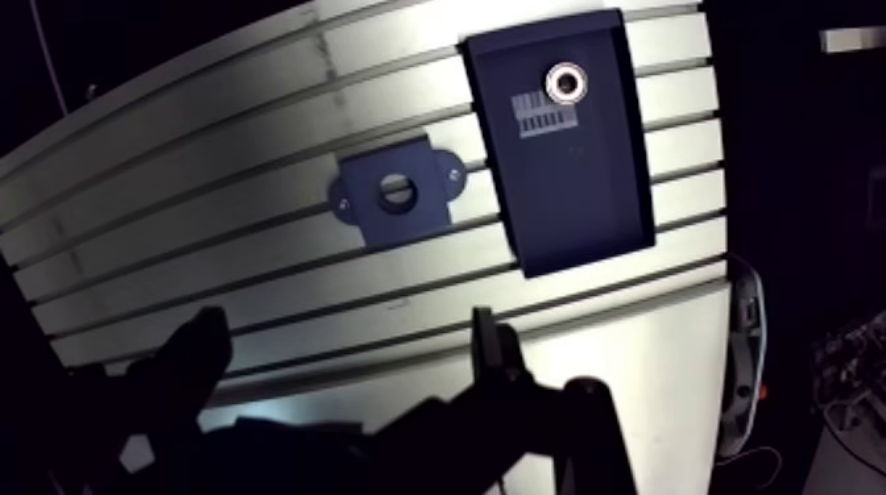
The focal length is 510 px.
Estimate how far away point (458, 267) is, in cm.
46.2
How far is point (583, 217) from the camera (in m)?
0.437
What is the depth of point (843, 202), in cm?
144.4
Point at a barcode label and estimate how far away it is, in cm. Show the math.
Position in the image: (542, 117)
Edges: (540, 90), (549, 132)
Apparent span = sqrt((549 - 540)^2 + (132 - 90)^2) = 43 px
Physical span ≈ 3.5 cm
Depth = focal length * physical span / apparent span = 510 * 3.5 / 43 = 41.5 cm
